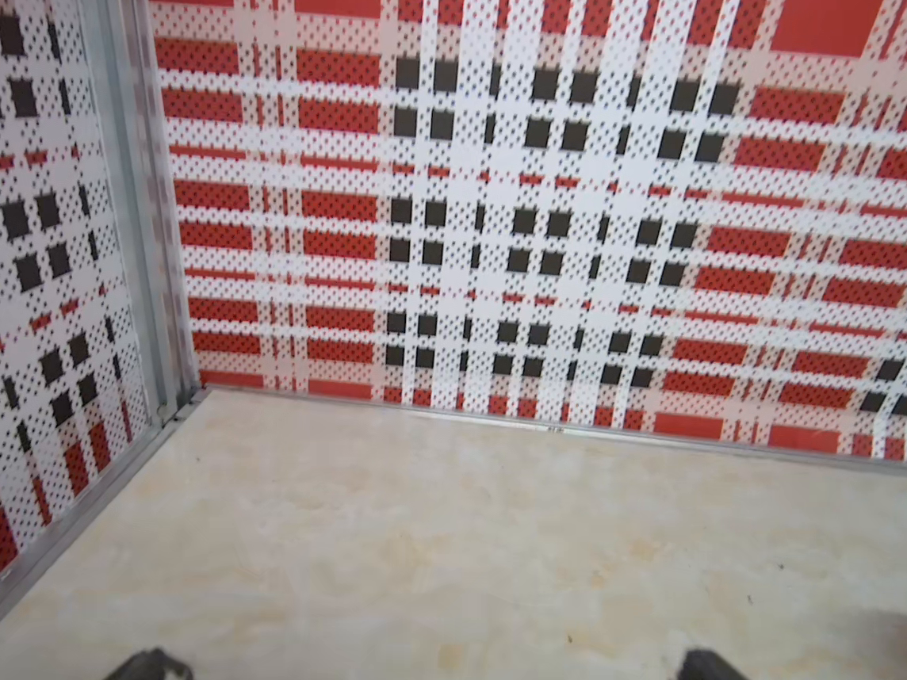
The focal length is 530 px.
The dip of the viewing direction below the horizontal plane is 22 degrees.
